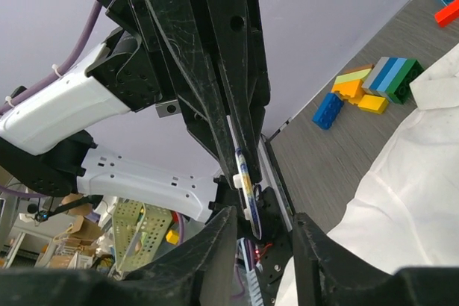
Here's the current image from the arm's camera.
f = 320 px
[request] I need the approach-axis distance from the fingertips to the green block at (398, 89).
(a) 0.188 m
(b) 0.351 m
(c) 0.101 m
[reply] b
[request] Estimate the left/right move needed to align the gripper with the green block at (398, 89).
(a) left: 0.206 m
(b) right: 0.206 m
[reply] b
